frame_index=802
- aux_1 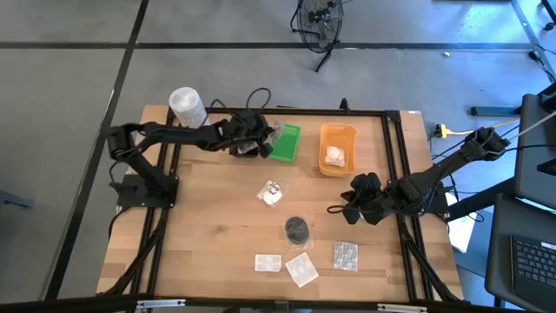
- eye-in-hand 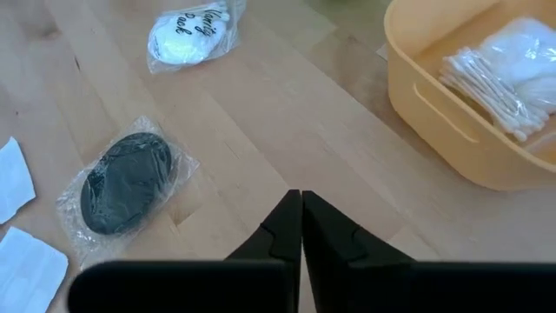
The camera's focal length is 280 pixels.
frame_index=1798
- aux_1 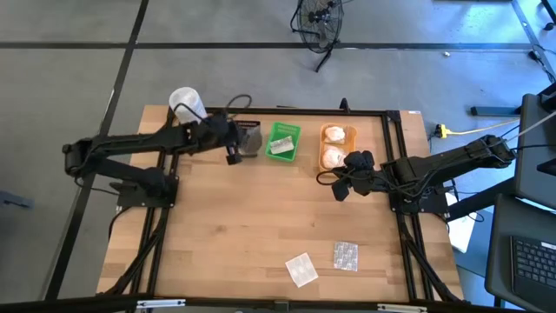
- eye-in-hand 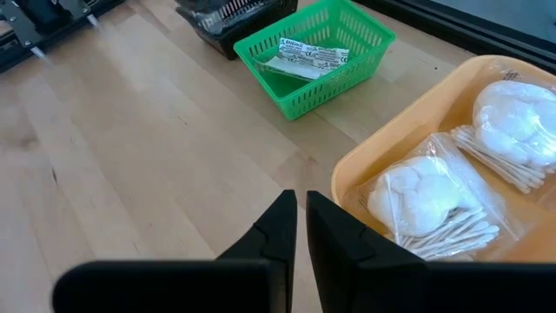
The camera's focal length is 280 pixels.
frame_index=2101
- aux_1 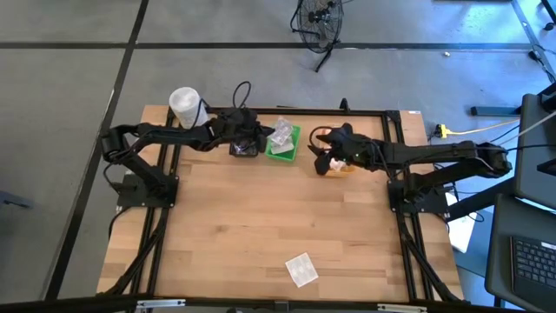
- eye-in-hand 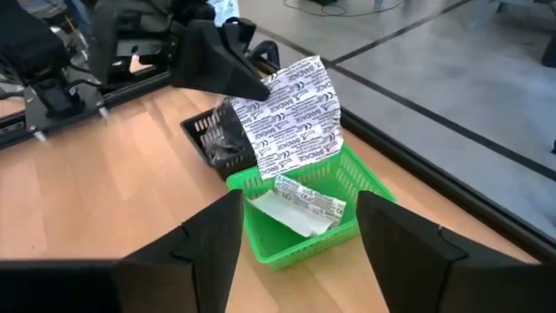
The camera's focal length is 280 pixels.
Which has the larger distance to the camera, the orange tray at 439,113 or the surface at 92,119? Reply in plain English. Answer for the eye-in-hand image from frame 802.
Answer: The surface at 92,119 is the farther one.
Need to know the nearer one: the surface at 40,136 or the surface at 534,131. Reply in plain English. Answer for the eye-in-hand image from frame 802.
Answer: The surface at 534,131 sits closer.
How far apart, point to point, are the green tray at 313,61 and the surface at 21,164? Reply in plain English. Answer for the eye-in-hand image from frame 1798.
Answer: I'd say 407 millimeters.
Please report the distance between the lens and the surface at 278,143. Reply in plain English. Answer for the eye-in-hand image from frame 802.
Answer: The surface at 278,143 sits about 246 millimeters away.
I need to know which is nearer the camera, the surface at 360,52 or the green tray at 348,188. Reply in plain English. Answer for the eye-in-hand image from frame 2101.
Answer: The green tray at 348,188 is closest.
